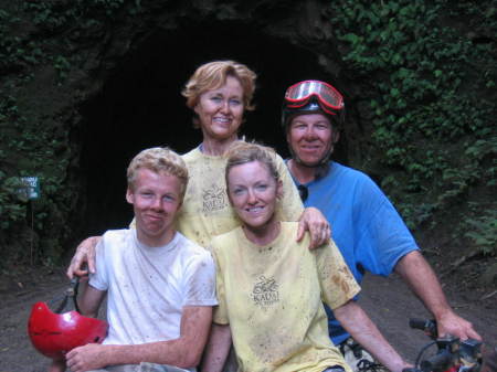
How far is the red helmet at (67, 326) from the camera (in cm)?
253.5
